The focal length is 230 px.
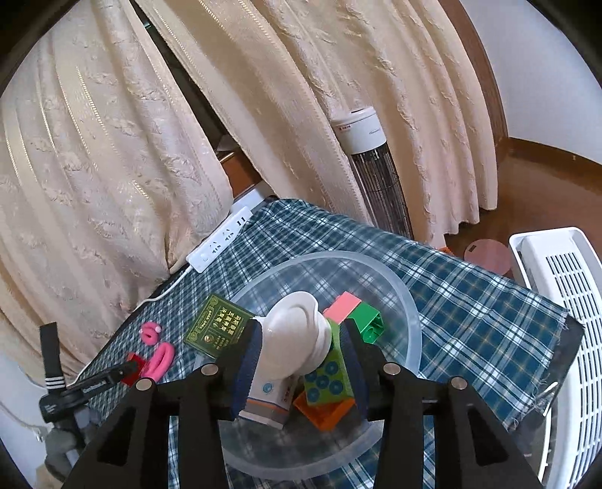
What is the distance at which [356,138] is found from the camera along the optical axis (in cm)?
47.9

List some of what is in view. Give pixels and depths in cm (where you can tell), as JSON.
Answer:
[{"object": "white jar", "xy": [297, 335], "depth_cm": 15.0}, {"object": "clear plastic bowl", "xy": [406, 301]}, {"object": "green box", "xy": [218, 327], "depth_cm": 22.2}, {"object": "tower heater", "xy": [376, 169], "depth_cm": 54.7}, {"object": "white slatted basket", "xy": [564, 301]}, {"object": "white box", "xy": [267, 403], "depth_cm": 14.9}]

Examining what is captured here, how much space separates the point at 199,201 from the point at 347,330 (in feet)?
1.371

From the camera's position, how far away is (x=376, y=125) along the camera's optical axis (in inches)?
18.36

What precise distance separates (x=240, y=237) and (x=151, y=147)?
0.323 m

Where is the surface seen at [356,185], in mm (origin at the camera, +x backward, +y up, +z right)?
(-533, 194, 133)

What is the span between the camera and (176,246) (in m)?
0.526

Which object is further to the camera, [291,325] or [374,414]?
[291,325]

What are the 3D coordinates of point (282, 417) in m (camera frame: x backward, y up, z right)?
(-0.143, -0.112, -0.014)

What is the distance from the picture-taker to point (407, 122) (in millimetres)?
576

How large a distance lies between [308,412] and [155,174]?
57.4cm

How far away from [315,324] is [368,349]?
0.185 feet

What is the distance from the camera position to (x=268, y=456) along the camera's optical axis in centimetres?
14.4

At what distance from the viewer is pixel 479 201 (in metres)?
0.996

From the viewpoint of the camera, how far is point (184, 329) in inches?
13.59

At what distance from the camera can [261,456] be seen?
145 mm

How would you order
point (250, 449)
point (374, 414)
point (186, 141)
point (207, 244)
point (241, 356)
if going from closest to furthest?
point (374, 414) → point (241, 356) → point (250, 449) → point (186, 141) → point (207, 244)
